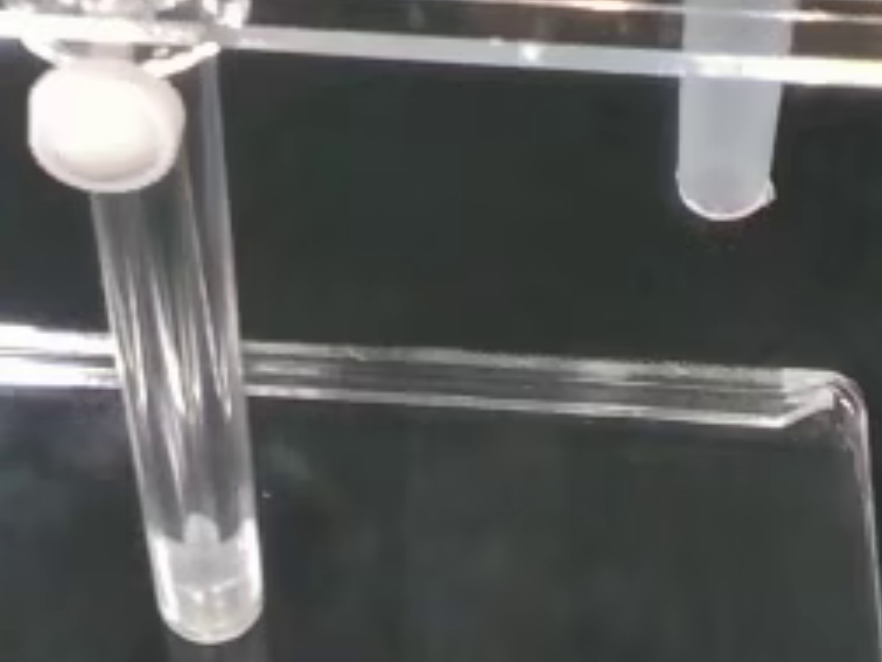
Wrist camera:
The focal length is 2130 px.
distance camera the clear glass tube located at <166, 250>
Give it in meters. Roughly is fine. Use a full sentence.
In this image, the depth of the clear glass tube located at <166, 250> is roughly 0.24 m.
